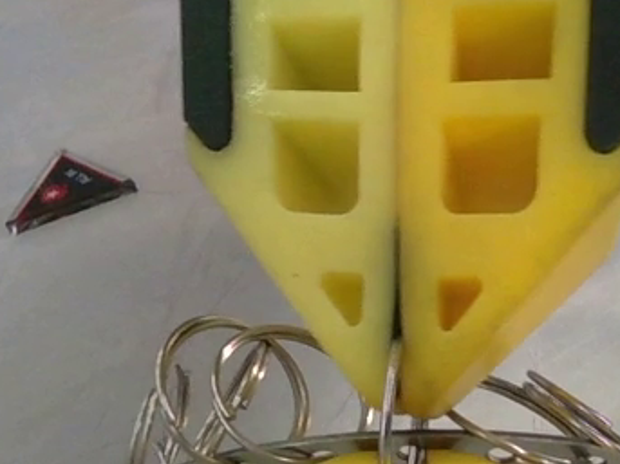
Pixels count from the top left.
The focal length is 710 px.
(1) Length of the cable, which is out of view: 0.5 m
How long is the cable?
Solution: 0.5 m
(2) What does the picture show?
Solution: Yellow gripper jaws with dark edges hold a thin metal piece above a cluster of metal rings, with a small black and red triangular object lying on a grey surface to the left.
(3) Depth-wise, the surface at (454,165) or the red triangle seen at (65,190): which comes first? Return JSON.
Solution: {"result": "surface at (454,165)"}
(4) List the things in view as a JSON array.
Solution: ["yellow gripper jaws", "metal rings", "small dark triangular object"]
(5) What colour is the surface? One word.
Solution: Grey
